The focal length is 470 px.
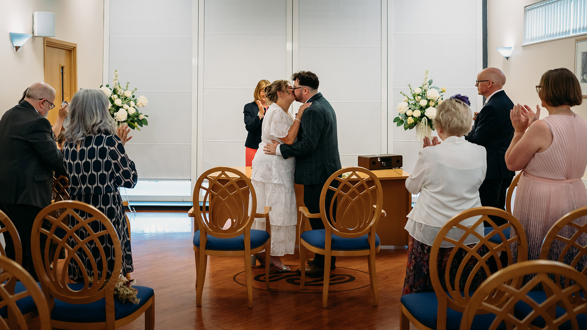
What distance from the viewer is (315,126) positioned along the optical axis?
3.62 metres

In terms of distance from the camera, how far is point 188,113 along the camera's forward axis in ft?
22.1

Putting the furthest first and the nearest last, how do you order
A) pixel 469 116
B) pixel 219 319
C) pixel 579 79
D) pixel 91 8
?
pixel 91 8 > pixel 579 79 > pixel 219 319 > pixel 469 116

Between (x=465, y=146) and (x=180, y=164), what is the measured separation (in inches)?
201

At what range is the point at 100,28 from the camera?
657 cm

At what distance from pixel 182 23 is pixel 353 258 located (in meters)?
4.25

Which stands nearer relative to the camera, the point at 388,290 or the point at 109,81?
the point at 388,290

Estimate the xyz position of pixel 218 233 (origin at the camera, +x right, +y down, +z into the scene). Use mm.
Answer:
(-511, 465, 3170)

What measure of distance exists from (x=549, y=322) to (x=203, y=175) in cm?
226

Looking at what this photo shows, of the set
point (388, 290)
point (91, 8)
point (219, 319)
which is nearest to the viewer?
point (219, 319)

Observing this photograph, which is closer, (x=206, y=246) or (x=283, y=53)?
(x=206, y=246)

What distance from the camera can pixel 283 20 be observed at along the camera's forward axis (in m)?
6.72

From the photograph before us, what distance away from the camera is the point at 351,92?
22.2 ft

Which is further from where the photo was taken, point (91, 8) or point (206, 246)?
point (91, 8)

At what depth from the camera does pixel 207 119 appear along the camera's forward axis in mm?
6754

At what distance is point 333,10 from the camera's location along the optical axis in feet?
22.0

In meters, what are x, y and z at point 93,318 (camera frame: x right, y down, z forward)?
(-0.89, 0.68, 2.09)

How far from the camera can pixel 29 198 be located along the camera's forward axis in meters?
3.00

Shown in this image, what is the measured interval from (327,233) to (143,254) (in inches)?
86.9

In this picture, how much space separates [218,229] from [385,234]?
1.97m

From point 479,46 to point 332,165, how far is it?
4.18m

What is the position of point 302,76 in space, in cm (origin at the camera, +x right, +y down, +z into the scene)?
(7, -70, 371)

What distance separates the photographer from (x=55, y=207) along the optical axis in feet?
6.64
